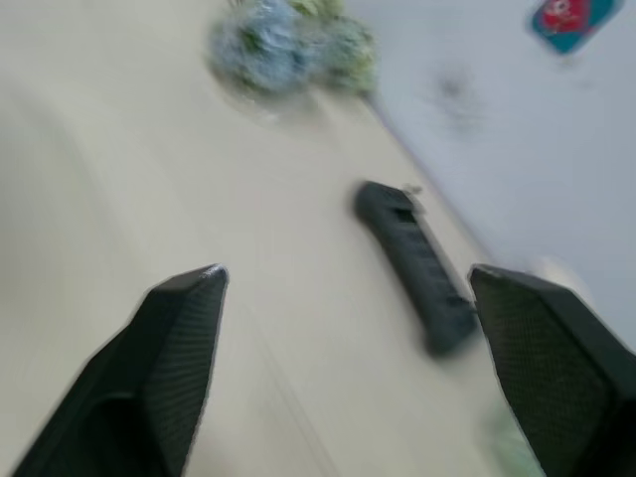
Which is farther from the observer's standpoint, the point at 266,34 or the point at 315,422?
the point at 266,34

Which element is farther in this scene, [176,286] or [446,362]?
[446,362]

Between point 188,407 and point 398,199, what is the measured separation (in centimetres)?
44.1

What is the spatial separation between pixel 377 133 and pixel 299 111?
16.8 centimetres

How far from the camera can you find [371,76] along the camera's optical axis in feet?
2.160

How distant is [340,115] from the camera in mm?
607

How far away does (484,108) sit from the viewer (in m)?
0.595

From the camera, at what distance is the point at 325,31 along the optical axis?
18.34 inches

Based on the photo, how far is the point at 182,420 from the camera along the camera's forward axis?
7.1cm

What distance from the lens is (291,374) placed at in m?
0.307

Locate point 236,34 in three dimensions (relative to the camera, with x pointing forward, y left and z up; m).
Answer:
(0.442, 0.092, 0.232)

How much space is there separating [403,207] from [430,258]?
73mm

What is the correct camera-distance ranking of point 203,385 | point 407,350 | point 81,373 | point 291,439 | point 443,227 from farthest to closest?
point 443,227
point 407,350
point 291,439
point 203,385
point 81,373

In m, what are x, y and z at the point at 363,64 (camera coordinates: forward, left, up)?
(0.593, -0.072, 0.265)

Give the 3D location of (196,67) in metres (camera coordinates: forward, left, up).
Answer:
(0.460, 0.143, 0.203)

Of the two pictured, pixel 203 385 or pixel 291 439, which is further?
pixel 291 439

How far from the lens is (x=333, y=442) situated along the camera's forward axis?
295mm

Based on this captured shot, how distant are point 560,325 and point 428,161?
64.2cm

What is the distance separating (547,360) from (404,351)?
34.2 cm

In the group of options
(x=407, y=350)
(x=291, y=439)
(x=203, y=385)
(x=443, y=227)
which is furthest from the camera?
(x=443, y=227)

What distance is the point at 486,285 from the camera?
0.096m

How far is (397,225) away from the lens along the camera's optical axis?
46.2 centimetres

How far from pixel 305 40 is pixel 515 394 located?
18.03 inches
